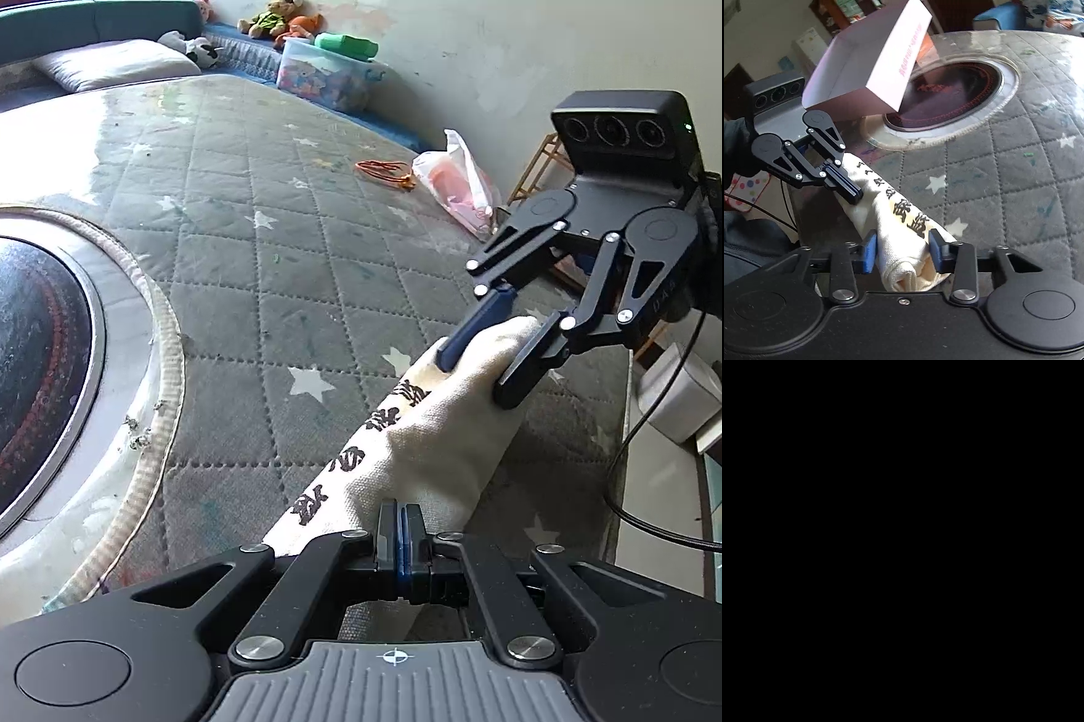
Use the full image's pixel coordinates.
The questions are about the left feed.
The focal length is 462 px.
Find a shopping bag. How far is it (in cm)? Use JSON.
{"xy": [429, 432], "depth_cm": 19.5}
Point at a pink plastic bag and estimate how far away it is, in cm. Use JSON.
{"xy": [460, 179], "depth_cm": 45.4}
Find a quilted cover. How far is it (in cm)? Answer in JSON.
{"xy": [336, 278], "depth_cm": 30.1}
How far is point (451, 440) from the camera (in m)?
0.203
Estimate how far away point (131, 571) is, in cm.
13.9
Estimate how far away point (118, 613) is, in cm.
6.2
